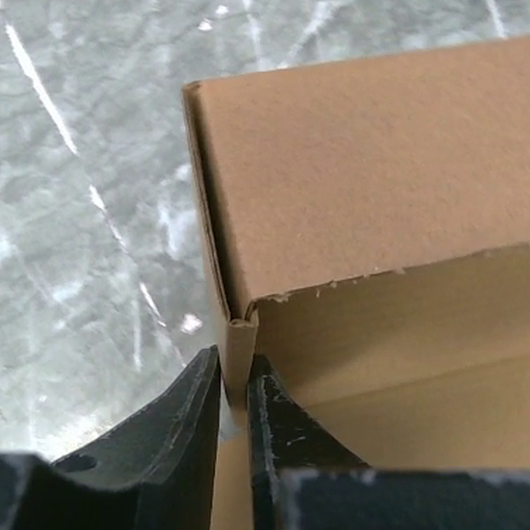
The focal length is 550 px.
Under 10 cm from my fingertips to the plain brown cardboard box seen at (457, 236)? Reply YES or NO.
YES
